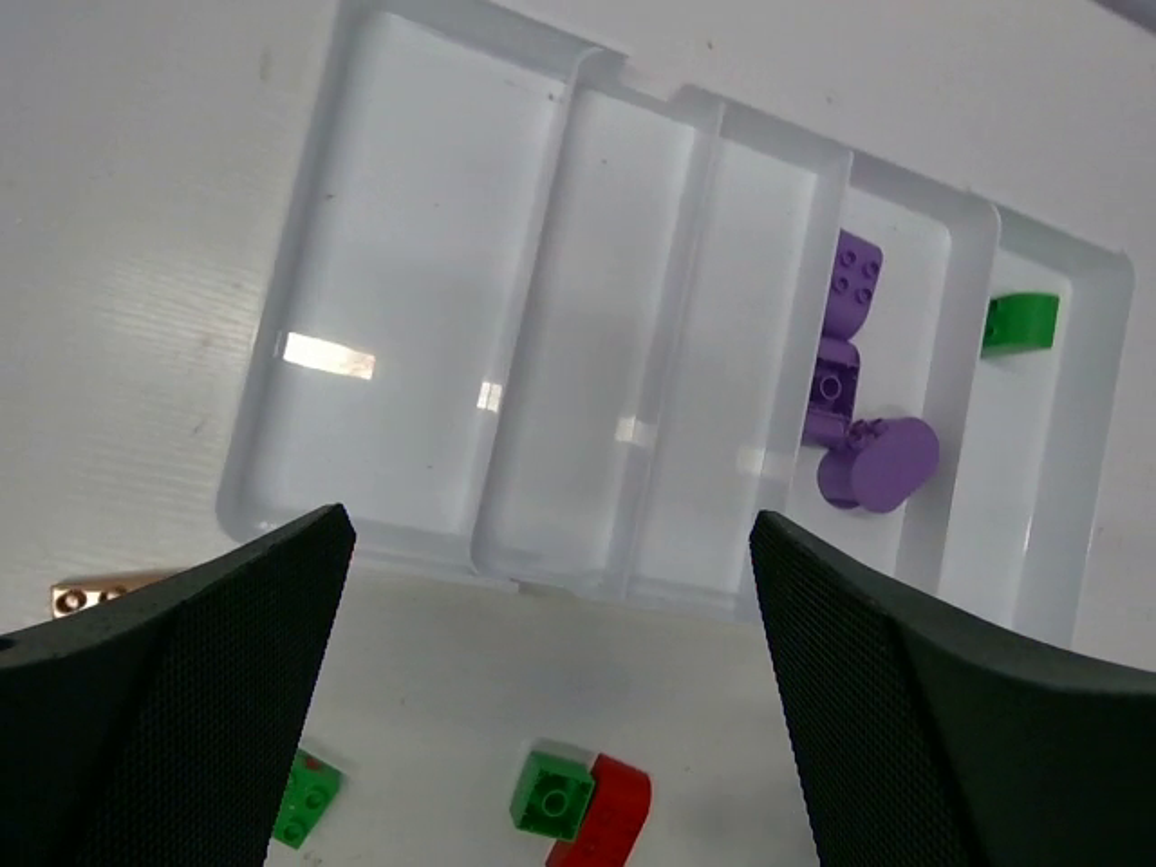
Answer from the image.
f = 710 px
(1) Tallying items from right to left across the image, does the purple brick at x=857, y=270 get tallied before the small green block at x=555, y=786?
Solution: Yes.
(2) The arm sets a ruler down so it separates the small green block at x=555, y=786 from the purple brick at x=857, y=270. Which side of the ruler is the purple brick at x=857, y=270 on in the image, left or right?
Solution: Right.
